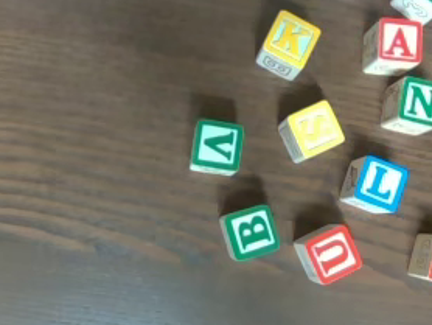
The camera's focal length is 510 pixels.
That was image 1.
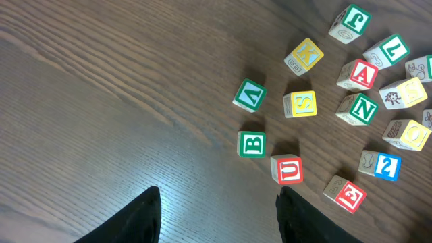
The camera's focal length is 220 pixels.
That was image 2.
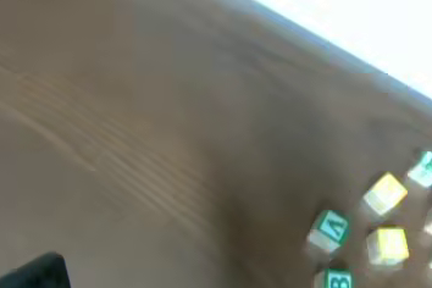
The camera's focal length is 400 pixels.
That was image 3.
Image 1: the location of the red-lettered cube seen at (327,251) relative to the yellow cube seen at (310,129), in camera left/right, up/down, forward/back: 0.01 meters right, 0.08 meters down and 0.00 meters back
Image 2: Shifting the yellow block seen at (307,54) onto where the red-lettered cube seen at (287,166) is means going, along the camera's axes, 0.03 meters left, 0.13 meters down and 0.00 meters back.
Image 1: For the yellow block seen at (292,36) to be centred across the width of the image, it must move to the left.
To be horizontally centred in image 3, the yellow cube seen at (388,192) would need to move left.
